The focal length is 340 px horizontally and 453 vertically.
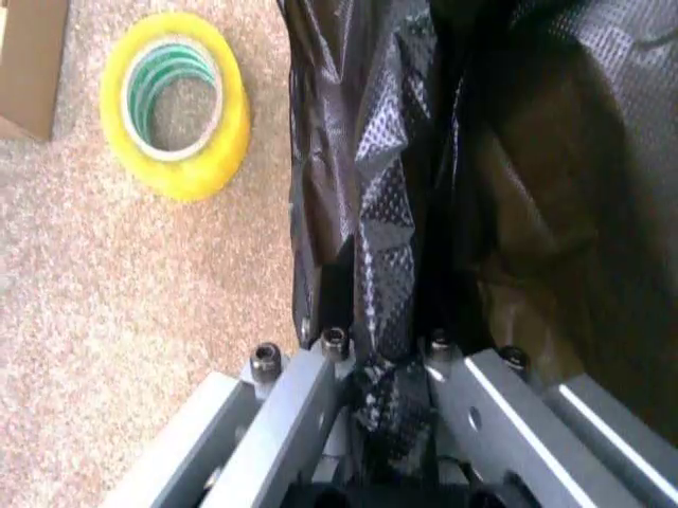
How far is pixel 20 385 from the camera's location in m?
0.308

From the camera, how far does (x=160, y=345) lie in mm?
320

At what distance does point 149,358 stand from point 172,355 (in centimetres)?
2.0

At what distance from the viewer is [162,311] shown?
32.3 cm

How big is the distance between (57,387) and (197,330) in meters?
0.130

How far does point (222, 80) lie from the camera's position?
0.305 metres

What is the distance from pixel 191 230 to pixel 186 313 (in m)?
0.060

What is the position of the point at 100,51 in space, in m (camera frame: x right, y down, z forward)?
(-0.239, -0.154, 0.342)

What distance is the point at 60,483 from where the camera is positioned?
30.3cm

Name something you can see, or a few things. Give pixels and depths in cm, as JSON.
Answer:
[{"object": "yellow tape roll", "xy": [177, 102], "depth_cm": 34.0}]

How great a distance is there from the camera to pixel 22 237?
320 millimetres

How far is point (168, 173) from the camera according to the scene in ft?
0.974

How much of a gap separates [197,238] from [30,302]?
0.158m

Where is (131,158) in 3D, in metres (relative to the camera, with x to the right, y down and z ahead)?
(-0.178, -0.063, 0.295)

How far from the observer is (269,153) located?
34.5cm
